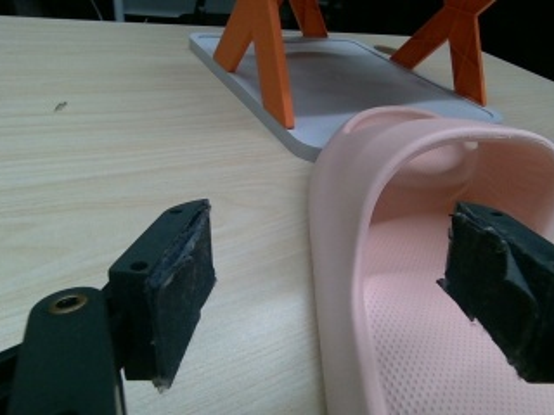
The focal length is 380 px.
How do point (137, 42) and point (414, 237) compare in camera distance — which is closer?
point (414, 237)

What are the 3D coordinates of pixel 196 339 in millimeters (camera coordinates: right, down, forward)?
(-31, 52, 148)

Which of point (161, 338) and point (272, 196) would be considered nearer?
point (161, 338)

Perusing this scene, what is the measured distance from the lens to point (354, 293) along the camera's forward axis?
133 mm

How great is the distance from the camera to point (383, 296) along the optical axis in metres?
0.177

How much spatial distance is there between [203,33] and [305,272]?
34.9 centimetres

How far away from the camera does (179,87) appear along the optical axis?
329mm

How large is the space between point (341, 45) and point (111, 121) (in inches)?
13.33

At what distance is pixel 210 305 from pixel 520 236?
0.396 ft

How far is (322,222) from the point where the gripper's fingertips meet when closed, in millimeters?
68

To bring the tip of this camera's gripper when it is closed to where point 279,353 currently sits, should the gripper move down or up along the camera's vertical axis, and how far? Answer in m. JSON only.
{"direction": "down", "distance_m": 0.050}

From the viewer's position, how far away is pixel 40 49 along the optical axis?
34.9 cm

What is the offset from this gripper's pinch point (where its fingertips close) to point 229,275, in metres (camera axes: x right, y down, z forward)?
(-0.038, 0.024, 0.062)

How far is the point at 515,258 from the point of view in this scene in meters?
0.075

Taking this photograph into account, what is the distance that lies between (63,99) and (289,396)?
26.4 centimetres

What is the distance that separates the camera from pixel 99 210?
0.647ft

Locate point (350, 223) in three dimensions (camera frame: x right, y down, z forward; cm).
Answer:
(2.9, 0.6, 14.4)

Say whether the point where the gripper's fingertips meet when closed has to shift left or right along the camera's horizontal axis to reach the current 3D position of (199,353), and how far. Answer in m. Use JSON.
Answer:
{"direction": "left", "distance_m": 0.045}

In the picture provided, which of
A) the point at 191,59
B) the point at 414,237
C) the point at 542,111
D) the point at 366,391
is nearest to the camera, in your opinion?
the point at 366,391

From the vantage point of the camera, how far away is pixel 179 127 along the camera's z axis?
0.276m

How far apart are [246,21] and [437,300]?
241 mm

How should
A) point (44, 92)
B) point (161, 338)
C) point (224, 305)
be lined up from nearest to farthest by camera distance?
point (161, 338), point (224, 305), point (44, 92)

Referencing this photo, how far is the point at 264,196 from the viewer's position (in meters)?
0.225

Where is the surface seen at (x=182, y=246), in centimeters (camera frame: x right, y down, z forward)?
(-2.0, 0.8, 8.2)

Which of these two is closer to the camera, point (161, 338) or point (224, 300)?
point (161, 338)

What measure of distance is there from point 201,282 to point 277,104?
205 millimetres

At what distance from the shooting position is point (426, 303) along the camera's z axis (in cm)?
17.8
